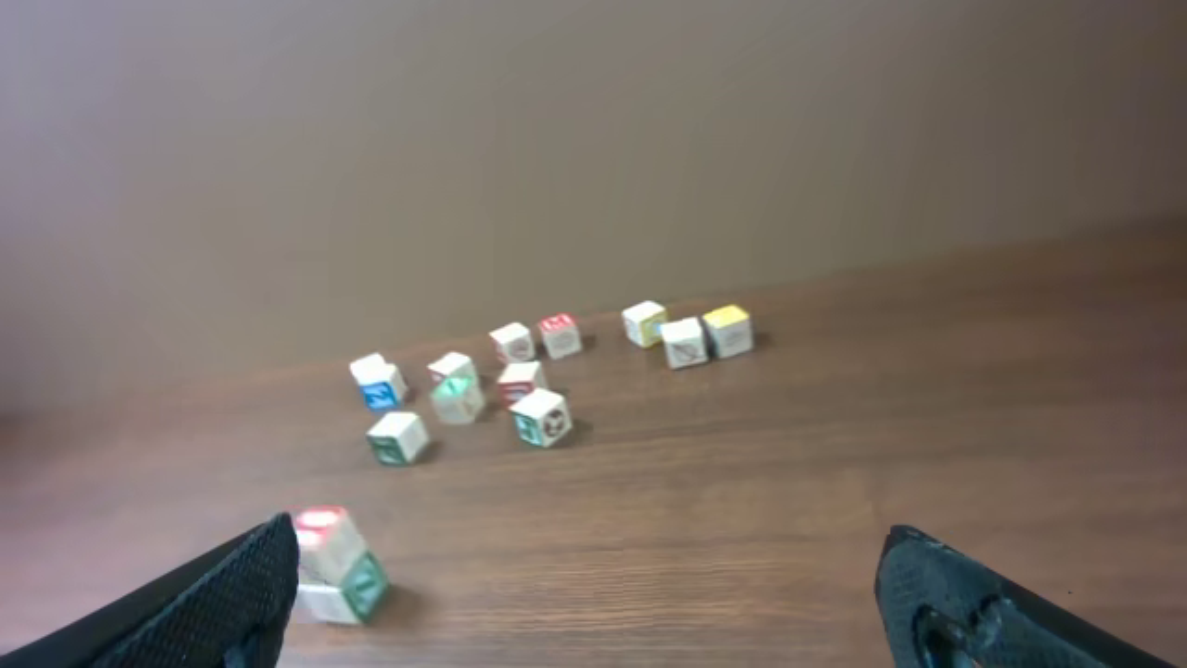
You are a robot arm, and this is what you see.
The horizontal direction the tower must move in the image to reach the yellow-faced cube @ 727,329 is right.
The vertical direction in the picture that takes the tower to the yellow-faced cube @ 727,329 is up.
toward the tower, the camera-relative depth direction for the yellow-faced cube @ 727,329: closer
